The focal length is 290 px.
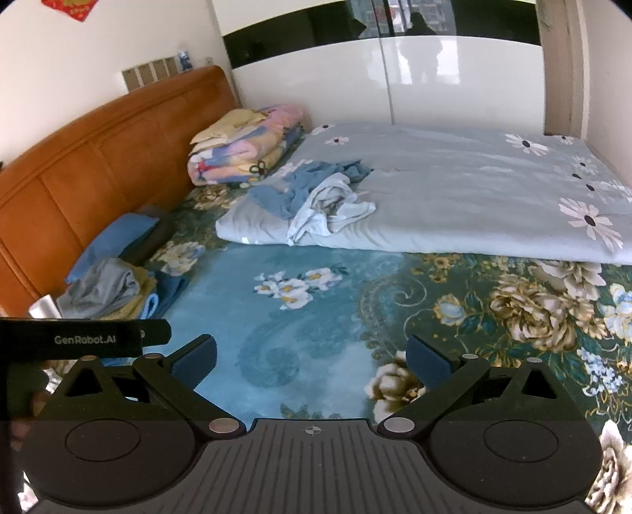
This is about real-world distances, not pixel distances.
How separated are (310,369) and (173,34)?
1.980 meters

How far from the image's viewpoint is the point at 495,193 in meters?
0.753

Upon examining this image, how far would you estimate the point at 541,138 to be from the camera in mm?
1042

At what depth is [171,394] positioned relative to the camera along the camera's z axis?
2.57 inches

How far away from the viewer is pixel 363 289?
0.670 meters

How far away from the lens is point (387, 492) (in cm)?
3.8

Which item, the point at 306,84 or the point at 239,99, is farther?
the point at 239,99

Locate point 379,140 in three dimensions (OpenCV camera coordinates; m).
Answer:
(0.307, -0.601, 1.249)

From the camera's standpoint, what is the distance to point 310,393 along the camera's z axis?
503 millimetres

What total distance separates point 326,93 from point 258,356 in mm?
1743

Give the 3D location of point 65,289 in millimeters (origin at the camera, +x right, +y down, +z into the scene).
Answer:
(-934, 66, 830)

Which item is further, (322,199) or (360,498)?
(322,199)

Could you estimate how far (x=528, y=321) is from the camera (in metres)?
0.479

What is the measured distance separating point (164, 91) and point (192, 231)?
32.76 inches

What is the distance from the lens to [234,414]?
495mm

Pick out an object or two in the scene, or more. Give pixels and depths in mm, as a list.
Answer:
- blue garment [312, 186]: 889 mm
- blue pillow [115, 241]: 894 mm
- pale grey flowered quilt [454, 198]: 779 mm
- orange wooden headboard [99, 158]: 921 mm

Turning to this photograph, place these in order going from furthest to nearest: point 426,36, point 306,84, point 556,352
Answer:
point 306,84
point 426,36
point 556,352

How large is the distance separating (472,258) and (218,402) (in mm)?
655
